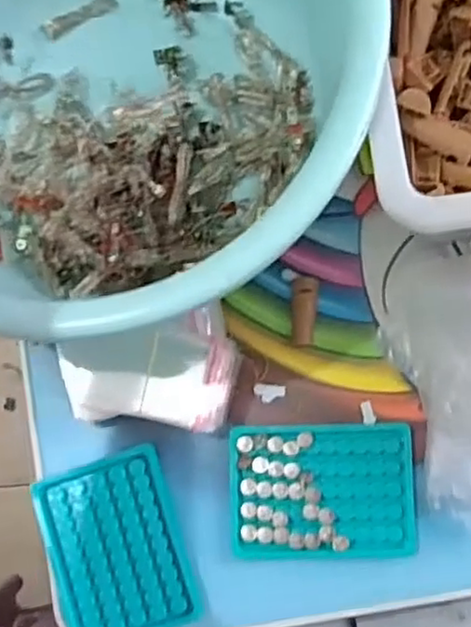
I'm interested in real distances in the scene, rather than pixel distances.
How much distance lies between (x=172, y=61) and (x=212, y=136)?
0.069 m

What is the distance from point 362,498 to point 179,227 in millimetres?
234

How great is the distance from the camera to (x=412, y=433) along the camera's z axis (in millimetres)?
463

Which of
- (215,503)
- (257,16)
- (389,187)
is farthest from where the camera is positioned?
(257,16)

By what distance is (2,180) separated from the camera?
21.08 inches

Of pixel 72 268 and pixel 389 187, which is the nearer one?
pixel 389 187

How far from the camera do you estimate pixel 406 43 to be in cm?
45.5

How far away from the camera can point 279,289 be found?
0.508 m

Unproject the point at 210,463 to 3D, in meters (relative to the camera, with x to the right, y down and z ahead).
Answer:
(-0.017, 0.111, 0.477)

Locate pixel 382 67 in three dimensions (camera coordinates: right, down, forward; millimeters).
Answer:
(85, -135, 398)

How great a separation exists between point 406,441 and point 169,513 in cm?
17.9

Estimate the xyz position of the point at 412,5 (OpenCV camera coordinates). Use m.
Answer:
(0.115, -0.191, 0.451)

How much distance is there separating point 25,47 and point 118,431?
0.314m

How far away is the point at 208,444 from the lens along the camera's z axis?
48.0 cm

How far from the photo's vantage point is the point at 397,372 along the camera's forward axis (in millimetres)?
468

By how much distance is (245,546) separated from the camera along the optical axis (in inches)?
18.04

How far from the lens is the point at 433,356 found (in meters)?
0.435

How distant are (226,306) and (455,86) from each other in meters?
0.216

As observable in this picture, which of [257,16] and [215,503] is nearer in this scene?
[215,503]

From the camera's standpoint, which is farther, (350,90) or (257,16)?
(257,16)

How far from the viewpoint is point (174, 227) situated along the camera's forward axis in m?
0.499

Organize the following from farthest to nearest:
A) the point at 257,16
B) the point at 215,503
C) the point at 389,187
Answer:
the point at 257,16, the point at 215,503, the point at 389,187

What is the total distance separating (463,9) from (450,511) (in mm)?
327
